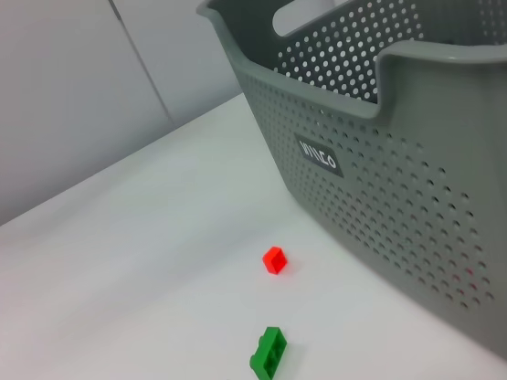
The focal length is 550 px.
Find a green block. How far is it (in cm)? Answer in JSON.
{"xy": [264, 362], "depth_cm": 33.4}
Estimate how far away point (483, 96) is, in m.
0.181
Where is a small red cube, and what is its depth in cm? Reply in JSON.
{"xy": [274, 260], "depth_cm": 41.6}
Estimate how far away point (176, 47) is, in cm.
76.7
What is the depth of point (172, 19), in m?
0.753
